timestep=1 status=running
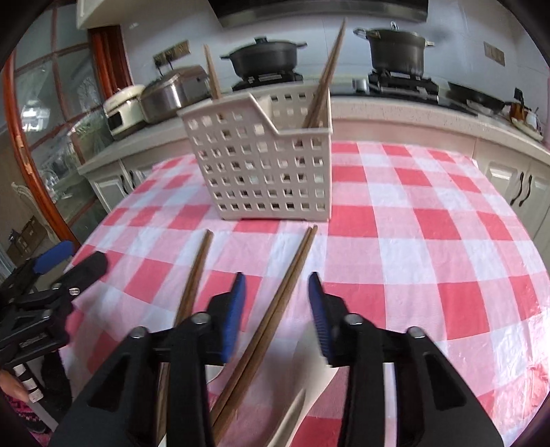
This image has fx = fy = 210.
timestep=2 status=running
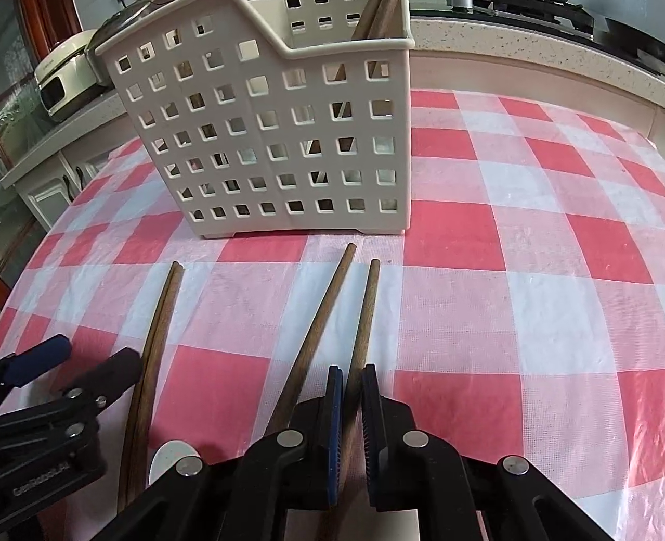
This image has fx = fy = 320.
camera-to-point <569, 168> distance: 0.208 m
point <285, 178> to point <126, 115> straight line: 0.474 m
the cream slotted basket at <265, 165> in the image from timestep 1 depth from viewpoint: 0.206 m
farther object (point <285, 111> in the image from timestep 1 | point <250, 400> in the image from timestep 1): point <285, 111> in the image from timestep 1
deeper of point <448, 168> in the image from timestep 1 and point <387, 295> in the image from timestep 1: point <448, 168> in the image from timestep 1
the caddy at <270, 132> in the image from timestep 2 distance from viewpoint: 0.139 m
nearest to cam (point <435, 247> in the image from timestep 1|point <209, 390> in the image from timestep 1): point <209, 390> in the image from timestep 1
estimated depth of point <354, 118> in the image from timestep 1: 0.374 m
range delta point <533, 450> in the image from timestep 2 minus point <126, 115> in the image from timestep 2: -0.327 m
